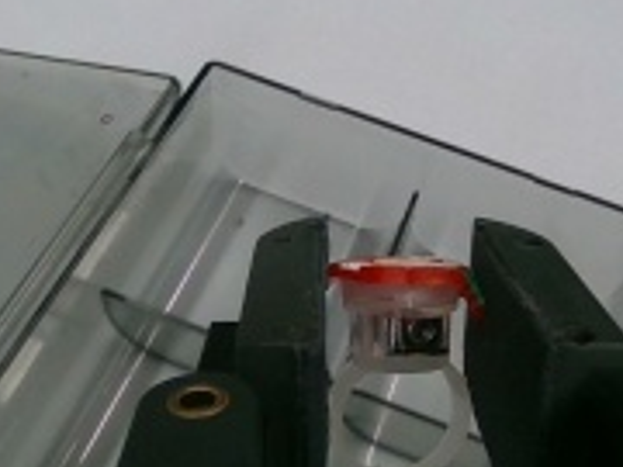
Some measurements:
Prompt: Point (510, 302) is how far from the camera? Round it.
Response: About 8 cm.

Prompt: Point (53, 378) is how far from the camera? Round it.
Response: About 17 cm.

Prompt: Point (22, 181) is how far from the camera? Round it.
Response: About 22 cm.

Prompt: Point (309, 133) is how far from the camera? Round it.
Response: About 20 cm.

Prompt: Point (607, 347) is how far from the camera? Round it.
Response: About 7 cm.

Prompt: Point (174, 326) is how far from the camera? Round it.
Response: About 19 cm.

